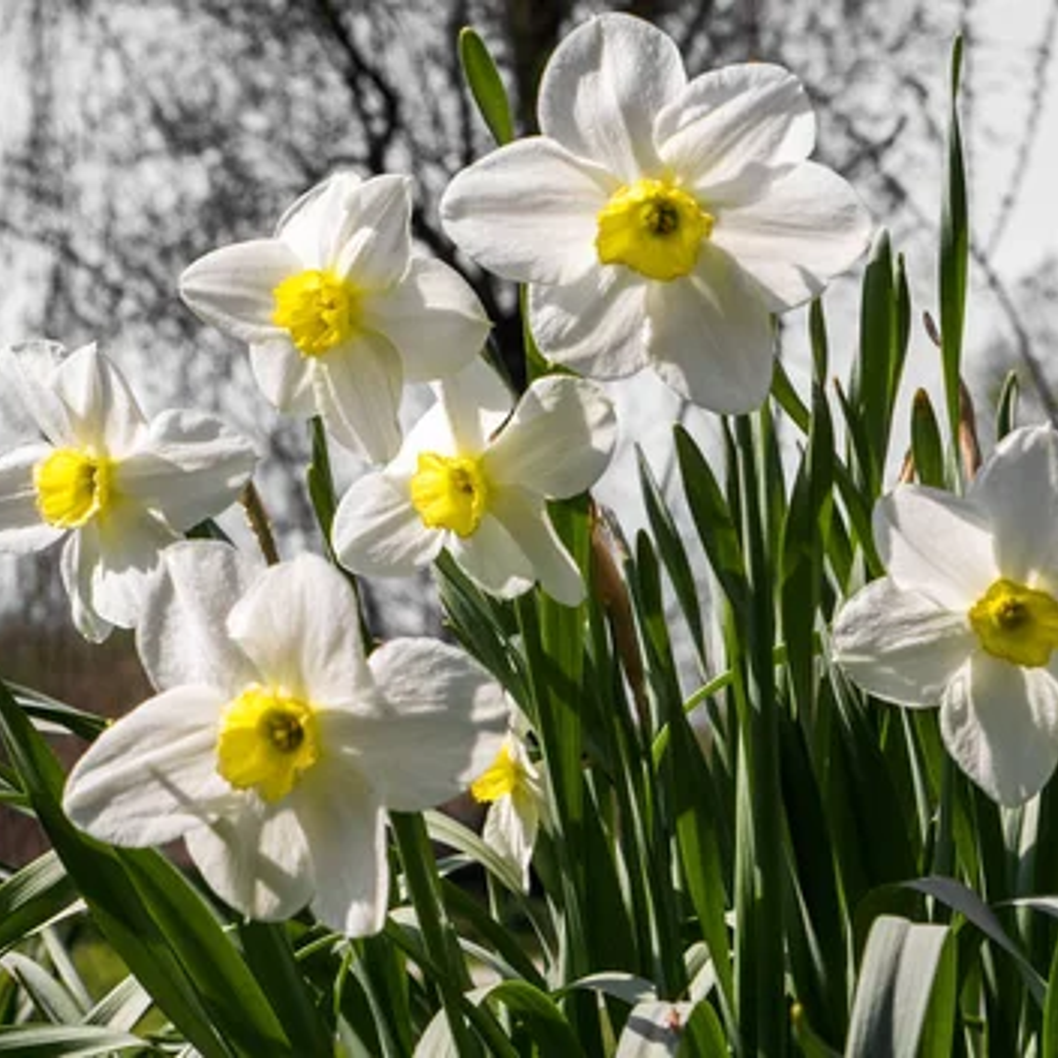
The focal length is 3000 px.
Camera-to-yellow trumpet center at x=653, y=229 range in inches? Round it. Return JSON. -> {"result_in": 24}
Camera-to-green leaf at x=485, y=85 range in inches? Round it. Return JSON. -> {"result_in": 26}
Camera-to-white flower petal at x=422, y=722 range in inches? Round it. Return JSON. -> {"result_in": 22}
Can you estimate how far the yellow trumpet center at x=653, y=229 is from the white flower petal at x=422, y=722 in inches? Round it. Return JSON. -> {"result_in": 4}
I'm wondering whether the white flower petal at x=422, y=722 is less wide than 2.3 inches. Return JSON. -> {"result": true}
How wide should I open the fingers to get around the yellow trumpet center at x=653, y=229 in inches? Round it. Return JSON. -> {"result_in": 1}
